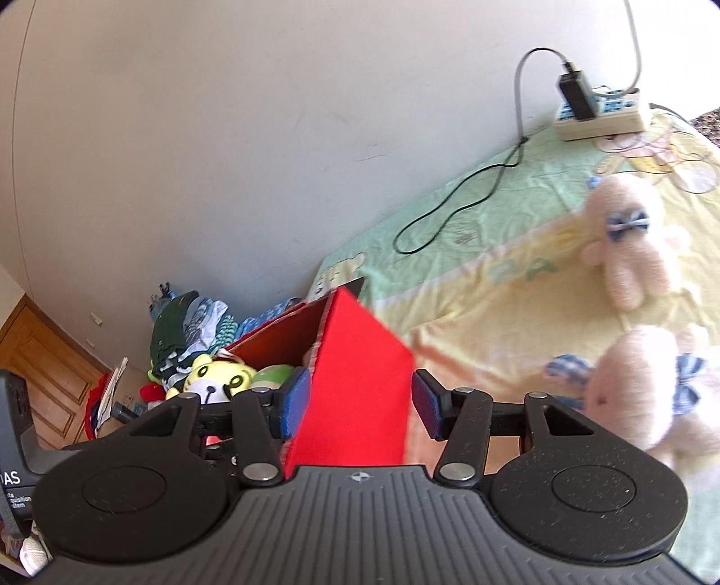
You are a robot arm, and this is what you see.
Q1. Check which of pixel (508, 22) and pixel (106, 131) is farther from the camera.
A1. Pixel (106, 131) is more distant.

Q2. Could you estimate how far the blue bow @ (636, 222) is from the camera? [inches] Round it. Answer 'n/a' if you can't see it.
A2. 8 inches.

